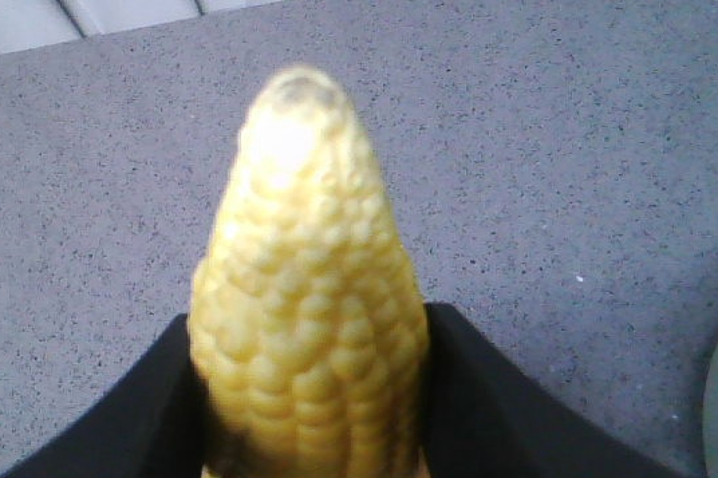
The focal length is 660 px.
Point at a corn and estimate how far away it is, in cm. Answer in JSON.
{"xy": [308, 322], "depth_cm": 9.0}
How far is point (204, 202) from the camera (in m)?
0.51
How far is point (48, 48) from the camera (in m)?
0.64
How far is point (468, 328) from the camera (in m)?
0.10
